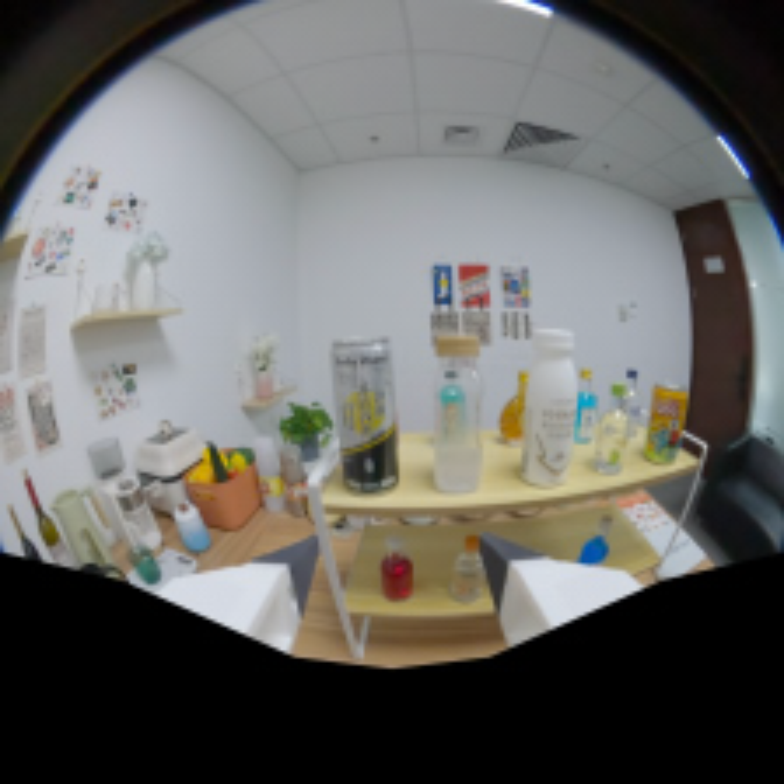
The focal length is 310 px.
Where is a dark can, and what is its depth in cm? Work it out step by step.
Pixel: (365, 418)
Edges: (336, 418), (392, 413)
Apparent span = √((392 - 336)² + (418 - 413)²) = 56 px
Actual span ≈ 4.9 cm
Distance from the camera = focal length · actual span / apparent span = 310 · 4.9 / 56 = 27.1 cm
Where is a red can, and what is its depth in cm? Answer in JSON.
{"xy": [397, 575], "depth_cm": 30.8}
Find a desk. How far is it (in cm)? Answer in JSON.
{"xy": [246, 540], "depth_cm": 64.7}
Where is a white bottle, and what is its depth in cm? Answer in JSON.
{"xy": [551, 411], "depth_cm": 24.7}
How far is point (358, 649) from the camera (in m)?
0.359
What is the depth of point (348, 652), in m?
0.356
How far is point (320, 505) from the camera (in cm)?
26.5
